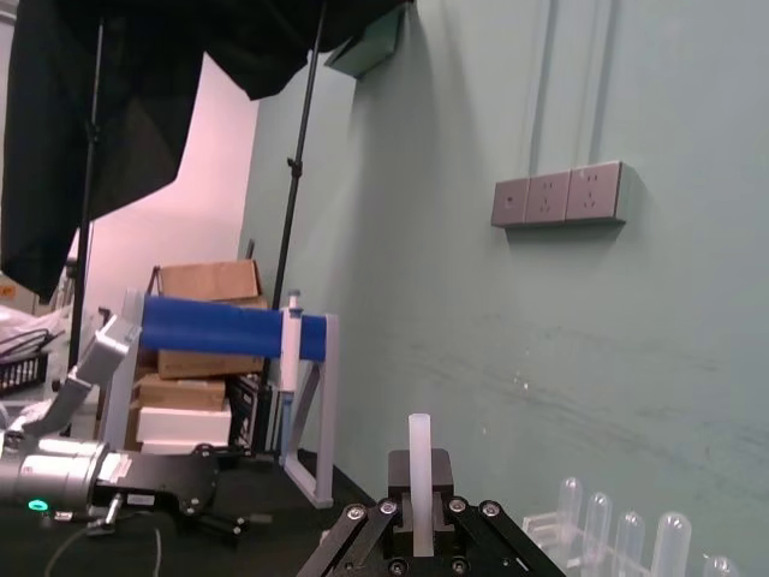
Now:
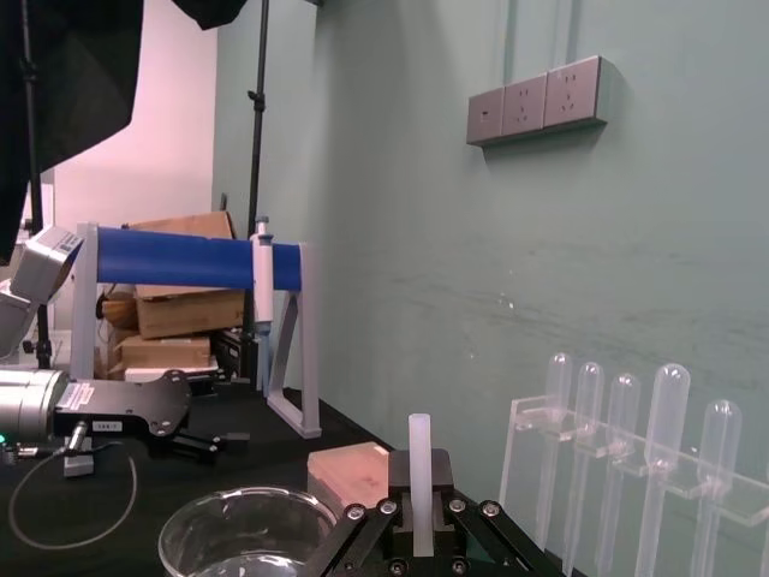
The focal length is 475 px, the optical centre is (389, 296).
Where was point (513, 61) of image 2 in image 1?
[539, 154]
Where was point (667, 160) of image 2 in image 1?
[683, 264]
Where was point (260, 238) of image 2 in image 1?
[290, 311]
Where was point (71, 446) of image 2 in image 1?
[108, 519]
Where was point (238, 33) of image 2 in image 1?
[280, 94]
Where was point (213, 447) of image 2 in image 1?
[236, 529]
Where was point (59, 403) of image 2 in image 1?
[100, 474]
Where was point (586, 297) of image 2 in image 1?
[601, 387]
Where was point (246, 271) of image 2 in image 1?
[275, 341]
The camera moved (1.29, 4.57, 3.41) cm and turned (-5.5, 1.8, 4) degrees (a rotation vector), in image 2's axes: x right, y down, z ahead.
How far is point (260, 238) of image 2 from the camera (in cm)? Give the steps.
Match in image 1: (290, 311)
Lens distortion: small
Without the rotation = (290, 311) rotated by (5.5, -1.8, -4) degrees = (274, 273)
Shift in y = 273 - 238 = 35 px
Pixels from centre = 273 - 296 = -23 px
Depth = (focal length * move down - pixels from centre * move ahead) / shift = (475 * 4.57 - (-23) * 3.41) / 35 = (2170.75 - (-78.43)) / 35 = 2249.18 / 35 = 64.3 cm
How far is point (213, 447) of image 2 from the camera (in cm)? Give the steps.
Match in image 1: (236, 529)
Lens distortion: small
Without the rotation = (236, 529) rotated by (5.5, -1.8, -4) degrees = (241, 487)
Shift in y = 487 - 447 = 40 px
Pixels from centre = 487 - 296 = 191 px
Depth = (focal length * move down - pixels from centre * move ahead) / shift = (475 * 4.57 - 191 * 3.41) / 40 = (2170.75 - 651.31) / 40 = 1519.44 / 40 = 38.0 cm
